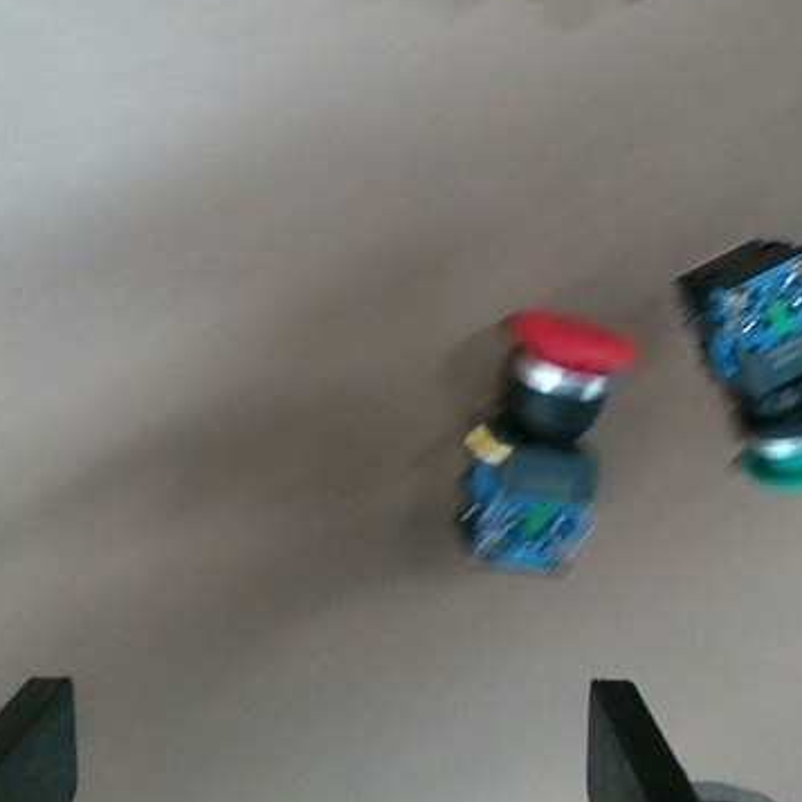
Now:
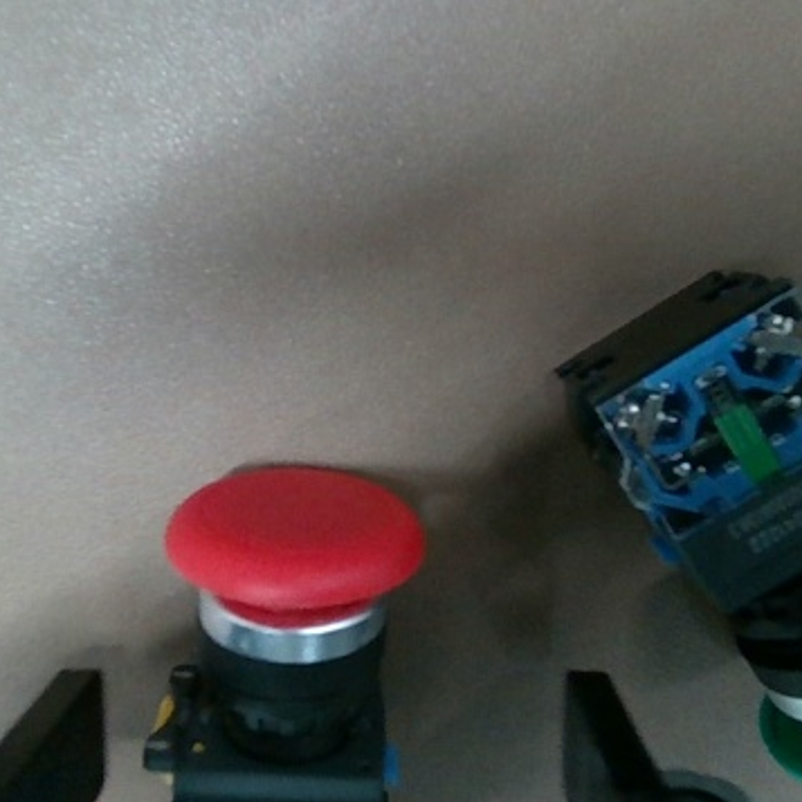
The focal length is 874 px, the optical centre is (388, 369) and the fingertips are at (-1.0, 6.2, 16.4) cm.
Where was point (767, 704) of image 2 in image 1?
[746, 451]
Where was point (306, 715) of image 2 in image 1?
[560, 426]
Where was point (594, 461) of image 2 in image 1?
[688, 329]
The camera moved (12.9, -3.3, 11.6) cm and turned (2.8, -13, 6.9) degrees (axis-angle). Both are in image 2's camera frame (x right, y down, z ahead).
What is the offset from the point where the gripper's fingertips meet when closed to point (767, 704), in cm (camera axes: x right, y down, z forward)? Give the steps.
Match in image 1: (746, 451)
Lens distortion: small
Without the rotation = (746, 451) rotated by (-2.8, 13, -6.9) degrees = (1020, 445)
Disparity in y = 445 - 704 = -259 px
Pixels from centre = 445 - 369 = 76 px
Depth = (focal length * move down - pixels from centre * move ahead) / disparity = (874 * (-3.3) - 76 * 11.6) / (-259) = (-2884.2 - 881.6) / (-259) = -3765.8 / (-259) = 14.5 cm
Right of the camera = (x - centre x) * depth / focal length = (767 - 388) * 14.5 / 874 = 6.3 cm
Down from the camera = (y - centre y) * depth / focal length = (704 - 369) * 14.5 / 874 = 5.6 cm
Offset = (right, down, depth) - fingertips = (6.3, 5.6, 14.5) - (-1.0, 6.2, 16.4) = (7.3, -0.6, -1.9) cm
Is that point where the fingertips would close? no
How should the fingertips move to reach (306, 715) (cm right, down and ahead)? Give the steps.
Match in image 1: (560, 426)
Lens distortion: small
Without the rotation = (560, 426) rotated by (-2.8, 13, -6.9) degrees = (789, 440)
Disparity in x = 789 - 306 = 483 px
Pixels from centre = 789 - 388 = 401 px
Depth = (focal length * move right - pixels from centre * move ahead) / disparity = (874 * 12.9 - 401 * 11.6) / 483 = (11274.6 - 4651.6) / 483 = 6623 / 483 = 13.7 cm
Right of the camera = (x - centre x) * depth / focal length = (306 - 388) * 13.7 / 874 = -1.3 cm
Down from the camera = (y - centre y) * depth / focal length = (715 - 369) * 13.7 / 874 = 5.4 cm
Offset = (right, down, depth) - fingertips = (-1.3, 5.4, 13.7) - (-1.0, 6.2, 16.4) = (-0.3, -0.8, -2.7) cm
Is that point where the fingertips would close? maybe
